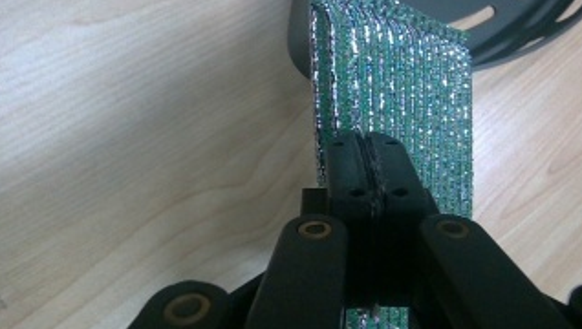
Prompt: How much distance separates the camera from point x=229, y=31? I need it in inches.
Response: Point x=229, y=31 sits about 8.4 in away.

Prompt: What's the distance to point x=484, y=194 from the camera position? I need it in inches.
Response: 9.7 in from the camera.

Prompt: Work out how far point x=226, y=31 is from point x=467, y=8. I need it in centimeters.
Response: Looks like 15.4 cm.

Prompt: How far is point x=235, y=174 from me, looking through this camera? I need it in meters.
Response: I'd say 0.213 m.

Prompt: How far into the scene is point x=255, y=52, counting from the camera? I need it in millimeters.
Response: The camera is 215 mm from point x=255, y=52.

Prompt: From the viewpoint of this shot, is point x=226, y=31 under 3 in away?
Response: No

